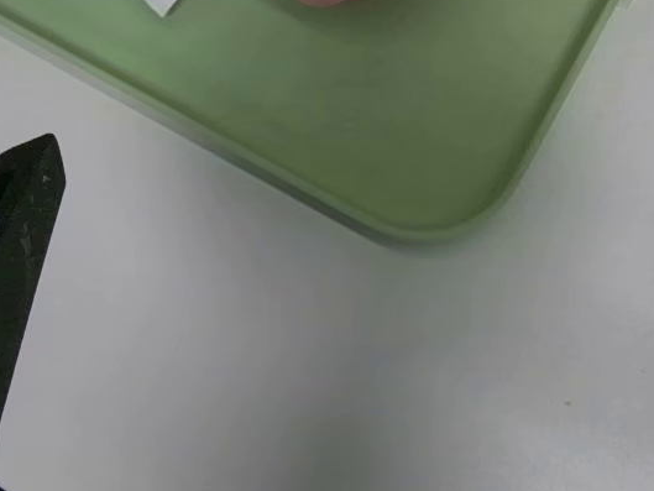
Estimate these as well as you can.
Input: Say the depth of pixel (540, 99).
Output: 27.3cm
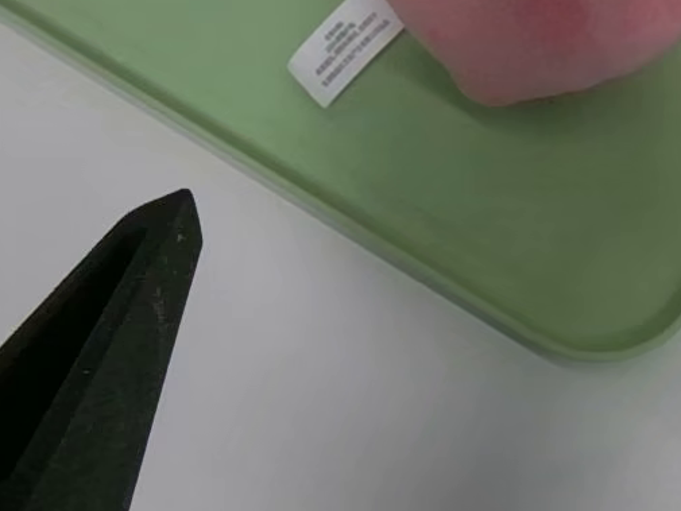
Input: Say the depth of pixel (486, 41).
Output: 24.8cm
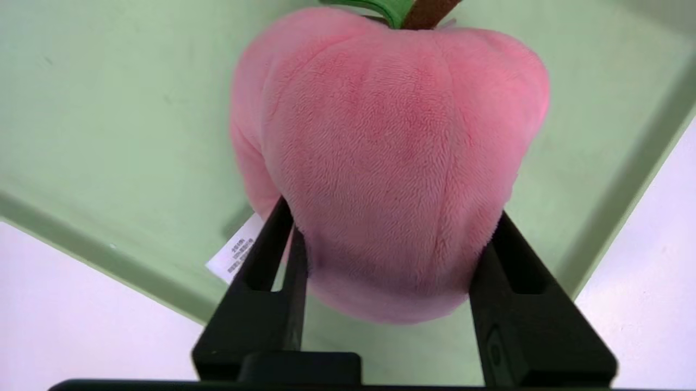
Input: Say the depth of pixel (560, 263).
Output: 17.4cm
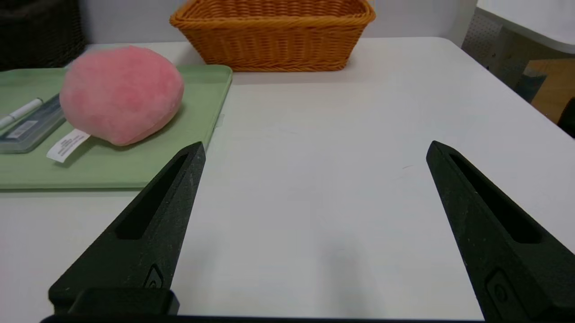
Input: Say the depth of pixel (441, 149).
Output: 11.0cm
